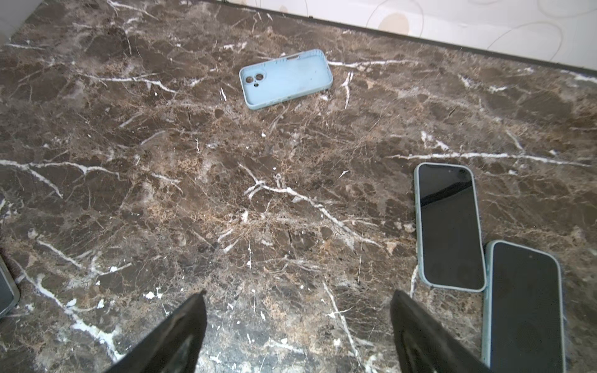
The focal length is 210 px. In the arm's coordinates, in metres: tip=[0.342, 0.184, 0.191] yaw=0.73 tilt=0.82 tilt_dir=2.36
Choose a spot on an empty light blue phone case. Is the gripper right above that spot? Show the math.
Empty light blue phone case: at (286, 78)
Spot straight below the gripper: (304, 280)
Offset right in the picture: about -0.026 m
Offset up in the picture: about 0.297 m
Picture right, in the arm's axes = (cos(yaw), sin(yaw)) = (cos(0.73), sin(0.73)) = (0.745, 0.667)
Picture up, in the arm's axes = (-sin(yaw), cos(yaw)) = (-0.667, 0.745)
Move = offset right * picture right + offset up * picture up = -0.026 * (0.745, 0.667) + 0.297 * (-0.667, 0.745) = (-0.217, 0.204) m
New position = tip + move = (0.342, 0.184) + (-0.217, 0.204) = (0.125, 0.388) m
Distance to move = sqrt((-0.217)^2 + 0.204^2) = 0.298 m
Lined up (within 0.02 m)? 0.298 >= 0.02, so no
